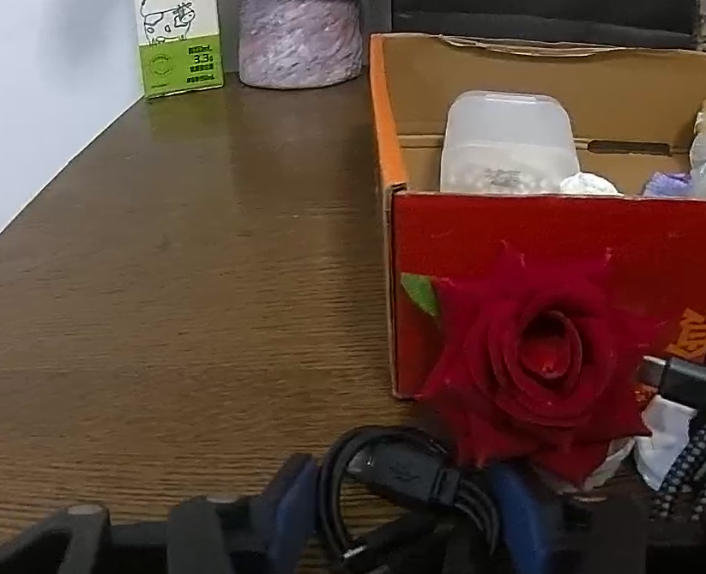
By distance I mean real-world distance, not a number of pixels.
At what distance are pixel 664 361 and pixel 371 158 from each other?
0.849 ft

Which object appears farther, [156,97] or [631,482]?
[156,97]

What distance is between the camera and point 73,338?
242mm

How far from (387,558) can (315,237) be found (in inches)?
7.32

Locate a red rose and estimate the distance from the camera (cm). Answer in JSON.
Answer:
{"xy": [540, 366], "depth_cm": 14.0}

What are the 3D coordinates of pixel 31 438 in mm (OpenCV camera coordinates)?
(-110, 50, 194)

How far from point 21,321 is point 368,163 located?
0.702 feet

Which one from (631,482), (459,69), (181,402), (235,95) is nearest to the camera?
(631,482)

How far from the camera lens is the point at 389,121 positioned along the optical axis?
206 millimetres

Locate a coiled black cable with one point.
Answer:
(406, 512)

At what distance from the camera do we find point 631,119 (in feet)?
1.22

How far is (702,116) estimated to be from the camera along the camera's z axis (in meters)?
0.34

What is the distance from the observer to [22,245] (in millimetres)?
314

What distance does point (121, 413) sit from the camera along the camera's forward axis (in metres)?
0.20

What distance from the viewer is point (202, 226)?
0.32 m

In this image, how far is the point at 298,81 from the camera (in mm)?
520

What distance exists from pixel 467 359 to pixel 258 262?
0.15 metres

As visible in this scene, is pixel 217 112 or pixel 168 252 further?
pixel 217 112

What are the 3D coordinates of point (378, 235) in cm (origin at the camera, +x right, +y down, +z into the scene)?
(1.2, -2.4, 29.7)
